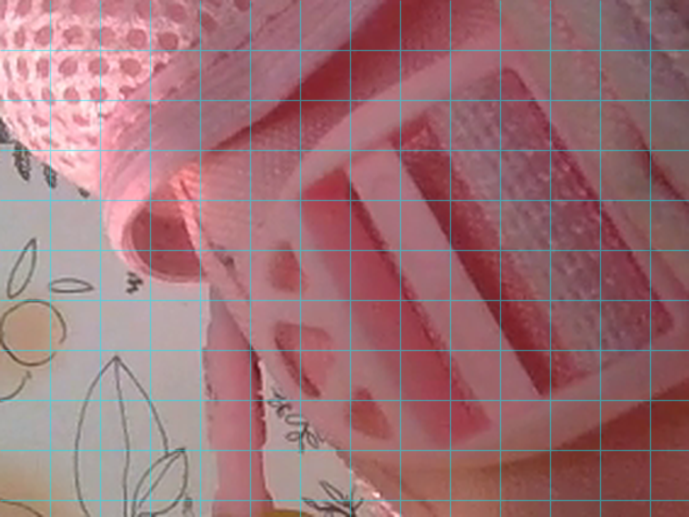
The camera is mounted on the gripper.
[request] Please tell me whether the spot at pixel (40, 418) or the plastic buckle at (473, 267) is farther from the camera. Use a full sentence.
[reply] Measured from the camera, the farther of the spot at pixel (40, 418) and the plastic buckle at (473, 267) is the spot at pixel (40, 418).
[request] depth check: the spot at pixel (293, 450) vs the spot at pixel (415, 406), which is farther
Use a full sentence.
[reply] When the spot at pixel (293, 450) and the spot at pixel (415, 406) are compared by camera distance, the farther is the spot at pixel (293, 450).
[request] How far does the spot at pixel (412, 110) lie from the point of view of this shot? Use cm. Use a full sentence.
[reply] The spot at pixel (412, 110) is at a depth of 8cm.
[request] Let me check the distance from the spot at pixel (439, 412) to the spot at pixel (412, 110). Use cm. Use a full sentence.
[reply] A straight line from the spot at pixel (439, 412) to the spot at pixel (412, 110) would be 3cm long.
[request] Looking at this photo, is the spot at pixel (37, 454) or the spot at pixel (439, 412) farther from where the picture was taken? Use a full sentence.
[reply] Checking the spot at pixel (37, 454) against the spot at pixel (439, 412), the farther from the camera turns out to be the spot at pixel (37, 454).
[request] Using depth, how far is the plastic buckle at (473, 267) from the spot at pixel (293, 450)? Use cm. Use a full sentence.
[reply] The plastic buckle at (473, 267) and the spot at pixel (293, 450) sit about 7cm from each other.
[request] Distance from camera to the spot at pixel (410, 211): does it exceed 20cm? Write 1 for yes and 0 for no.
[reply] 0
